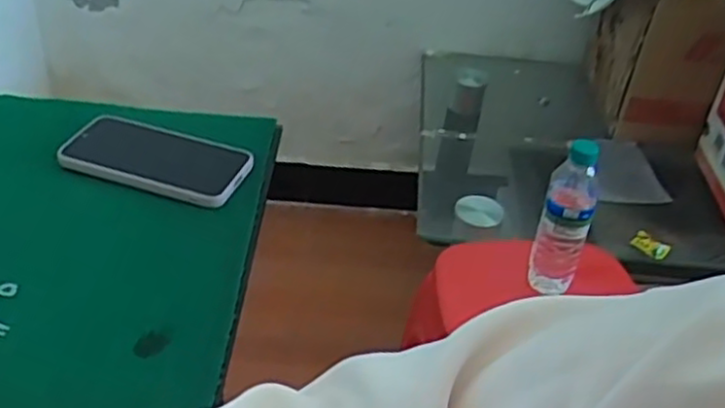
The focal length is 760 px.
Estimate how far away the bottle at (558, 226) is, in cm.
96.9
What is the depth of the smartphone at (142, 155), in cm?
66.8
